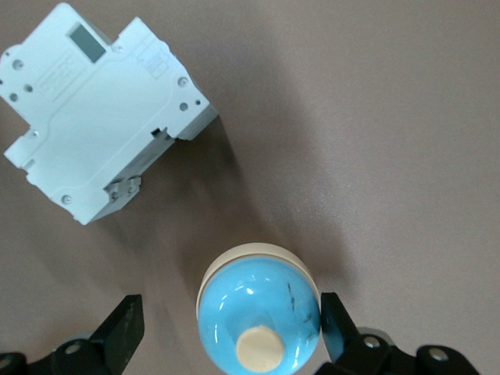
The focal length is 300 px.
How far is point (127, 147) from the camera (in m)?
0.119
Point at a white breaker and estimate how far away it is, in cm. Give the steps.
Location: (105, 105)
Opposite edges: (23, 168), (157, 38)
Apparent size = √((157 - 23)² + (168 - 38)²) = 187 px
Real size ≈ 7.4 cm
Distance = focal length · real size / apparent size = 300 · 7.4 / 187 = 11.9 cm
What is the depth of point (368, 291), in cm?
16.2
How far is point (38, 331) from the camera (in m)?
0.165
